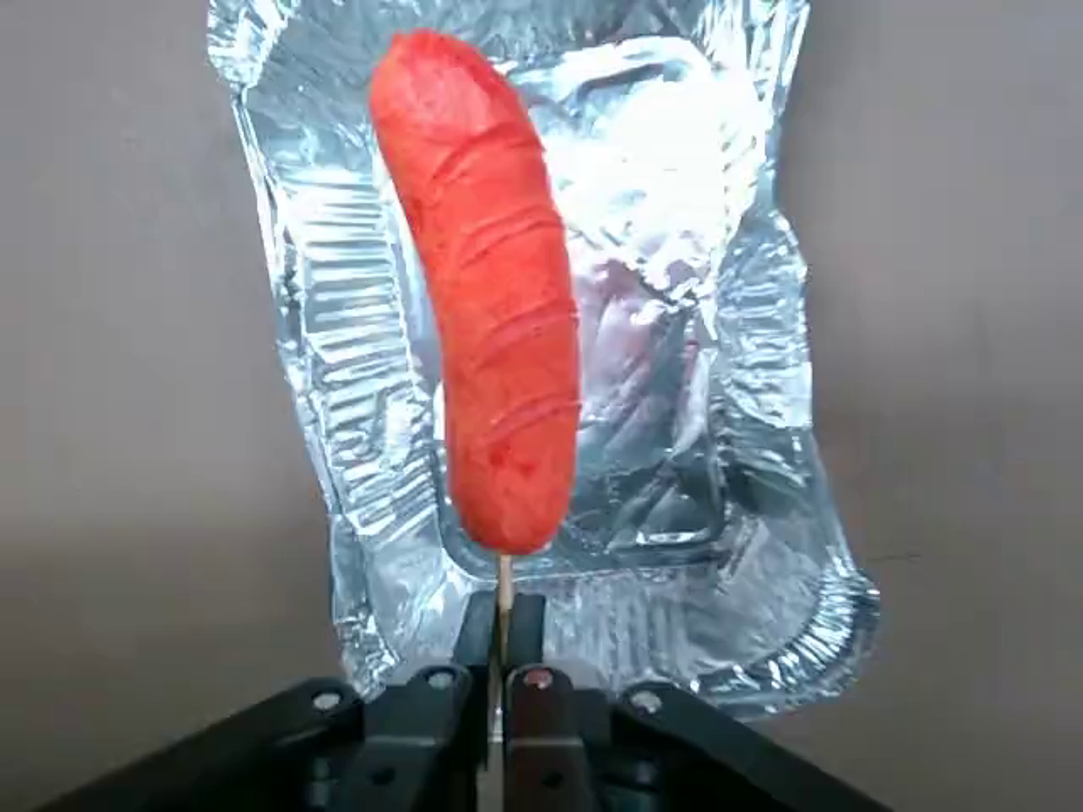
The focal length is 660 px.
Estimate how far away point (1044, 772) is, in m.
0.233
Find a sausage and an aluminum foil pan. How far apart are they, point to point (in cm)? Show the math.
Sausage: pixel (461, 148), depth ≈ 10.4 cm
Aluminum foil pan: pixel (698, 570), depth ≈ 22.1 cm
Offset across the image ≈ 11.5 cm
Depth offset = 22.1 - 10.4 = 11.7 cm
Straight-line distance = √(offset across the image² + depth offset²) = √(11.5² + 11.7²) = 16.4 cm
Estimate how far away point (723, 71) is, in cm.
18.9
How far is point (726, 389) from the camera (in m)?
0.202
